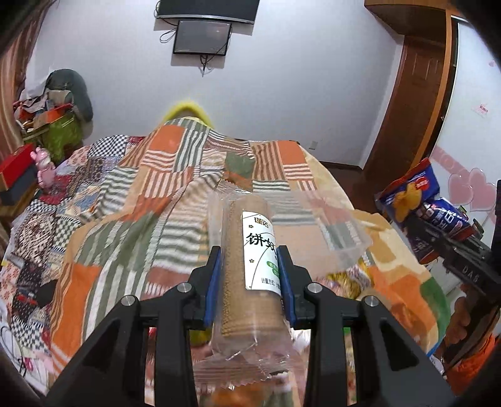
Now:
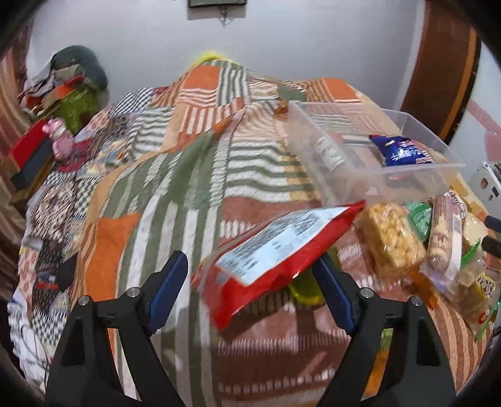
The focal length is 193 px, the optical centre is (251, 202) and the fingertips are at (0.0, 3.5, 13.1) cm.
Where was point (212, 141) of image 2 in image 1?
[152, 220]
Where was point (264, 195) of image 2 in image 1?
[178, 268]
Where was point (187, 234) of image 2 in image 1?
[127, 287]
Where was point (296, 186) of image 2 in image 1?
[203, 262]
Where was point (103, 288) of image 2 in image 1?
[75, 311]
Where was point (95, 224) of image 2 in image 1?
[71, 265]
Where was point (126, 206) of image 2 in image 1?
[93, 258]
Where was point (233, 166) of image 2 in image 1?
[162, 243]
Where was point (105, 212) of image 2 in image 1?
[79, 259]
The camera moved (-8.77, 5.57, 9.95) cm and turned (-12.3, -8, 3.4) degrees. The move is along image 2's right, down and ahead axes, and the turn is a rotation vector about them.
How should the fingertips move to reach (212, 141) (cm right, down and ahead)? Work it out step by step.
In image 1: (152, 220)
Lens distortion: too large to triangulate
Estimated depth ≈ 26.5 cm
Right of the camera ≈ -5.6 cm
Down from the camera ≈ -8.8 cm
From the fingertips = (right, down, depth) - fingertips = (-5.6, -8.8, 26.5) - (0.0, 3.5, 13.1) = (-5.6, -12.3, 13.4) cm
Between the fingers? no
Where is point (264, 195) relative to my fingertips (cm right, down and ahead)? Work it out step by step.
In image 1: (178, 268)
Lens distortion: too large to triangulate
Estimated depth ≈ 21.7 cm
Right of the camera = (x - centre x) × depth / focal length = (264 - 251) × 21.7 / 193 = 1.5 cm
Down from the camera = (y - centre y) × depth / focal length = (195 - 202) × 21.7 / 193 = -0.8 cm
From the fingertips = (right, down, depth) - fingertips = (1.5, -0.8, 21.7) - (0.0, 3.5, 13.1) = (1.5, -4.3, 8.6) cm
Between the fingers? no
